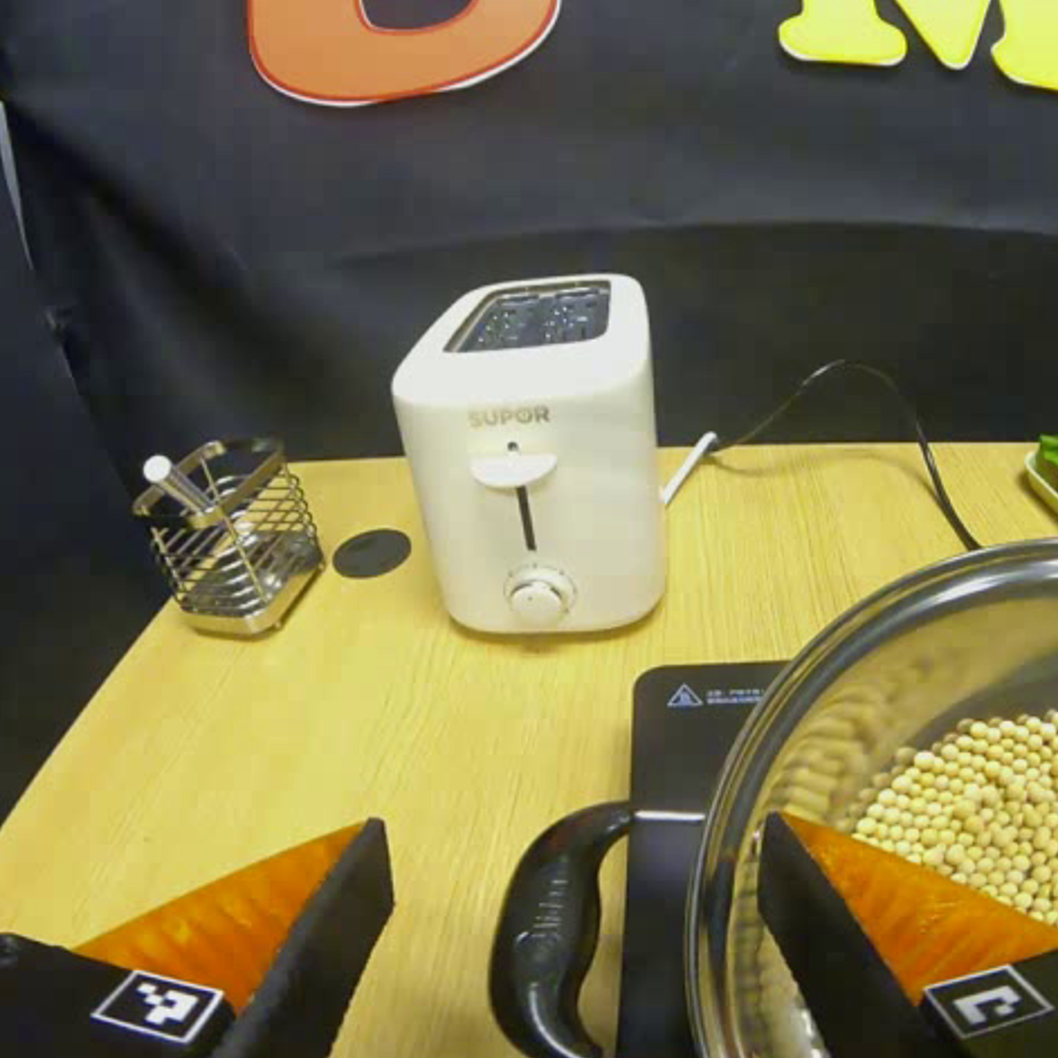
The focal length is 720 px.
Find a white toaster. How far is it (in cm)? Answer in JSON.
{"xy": [529, 371], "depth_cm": 28.7}
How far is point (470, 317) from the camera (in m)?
0.364
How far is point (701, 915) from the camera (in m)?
0.130
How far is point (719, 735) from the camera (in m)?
0.242
